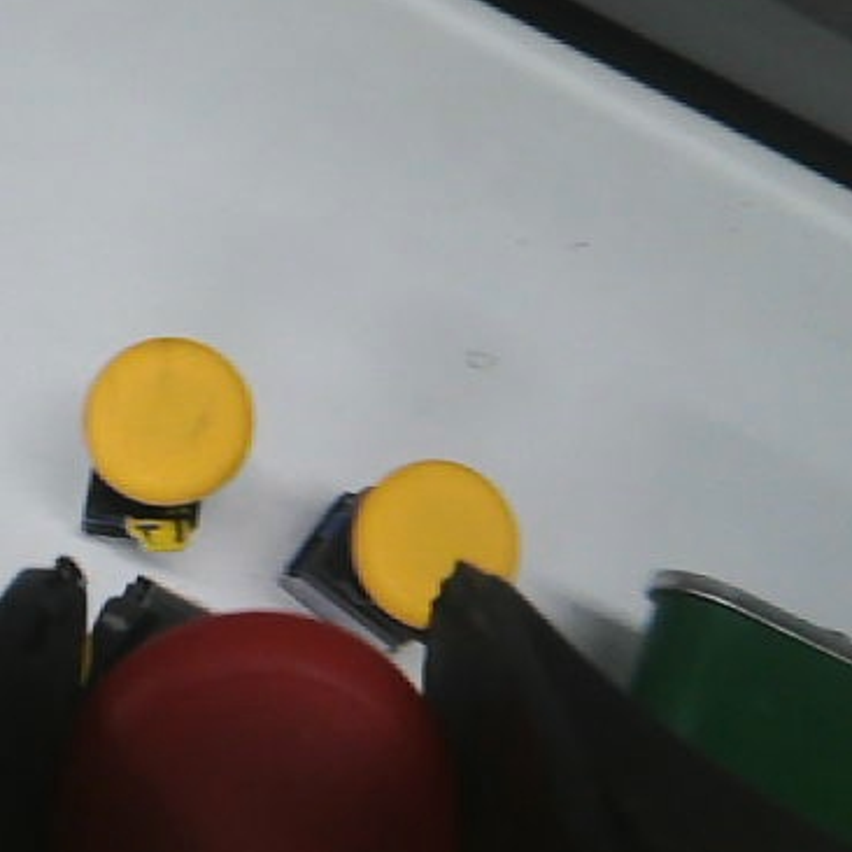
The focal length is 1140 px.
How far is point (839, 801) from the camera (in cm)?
25.2
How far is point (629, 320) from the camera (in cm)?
35.4
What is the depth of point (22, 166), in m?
0.33
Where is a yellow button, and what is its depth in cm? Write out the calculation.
Location: (168, 415)
Endpoints: (84, 421), (252, 421)
Apparent size = 252 - 84 = 168 px
Actual size ≈ 3.6 cm
Depth = focal length * actual size / apparent size = 1140 * 3.6 / 168 = 24.4 cm
